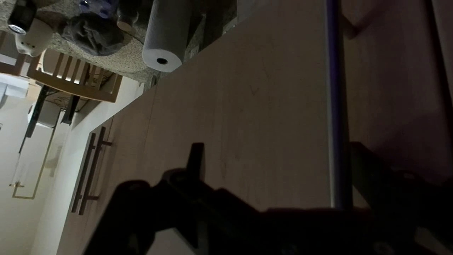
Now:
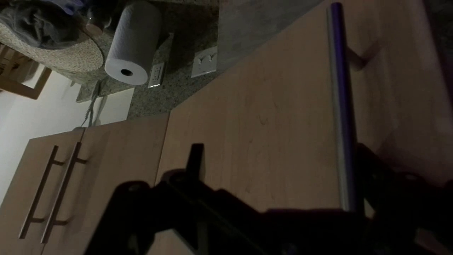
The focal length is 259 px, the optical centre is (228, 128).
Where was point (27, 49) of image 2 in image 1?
[95, 59]
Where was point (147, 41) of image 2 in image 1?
[176, 26]
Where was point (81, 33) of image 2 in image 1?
[125, 34]
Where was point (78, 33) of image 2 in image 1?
[123, 34]
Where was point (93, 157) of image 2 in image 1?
[115, 139]
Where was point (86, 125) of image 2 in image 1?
hidden
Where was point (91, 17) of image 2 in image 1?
[120, 15]
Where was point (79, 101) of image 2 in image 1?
hidden
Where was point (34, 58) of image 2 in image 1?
[103, 67]
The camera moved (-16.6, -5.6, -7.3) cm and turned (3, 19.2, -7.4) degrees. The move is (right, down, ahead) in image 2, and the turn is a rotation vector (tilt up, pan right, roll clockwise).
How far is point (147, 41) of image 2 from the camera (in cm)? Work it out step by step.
Match in image 1: (176, 26)
Lens distortion: small
With the camera's turn undone = (176, 26) rotated by (-3, -19.2, 7.4) degrees = (93, 17)
Shift in x = 93 - 147 = -54 px
Pixels from centre = 93 - 228 = -135 px
Depth = (focal length × move right - pixels from centre × move ahead) / shift = (259 × (-16.6) - (-135) × (-7.3)) / (-54) = (-4299.4 - 985.5) / (-54) = -5284.9 / (-54) = 97.9 cm
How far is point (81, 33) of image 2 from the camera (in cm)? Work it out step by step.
Match in image 1: (125, 34)
Lens distortion: small
With the camera's turn undone = (125, 34) rotated by (-3, -19.2, 7.4) degrees = (24, 10)
Shift in x = 24 - 81 = -57 px
Pixels from centre = 24 - 228 = -204 px
Depth = (focal length × move right - pixels from centre × move ahead) / shift = (259 × (-16.6) - (-204) × (-7.3)) / (-57) = (-4299.4 - 1489.2) / (-57) = -5788.6 / (-57) = 101.6 cm
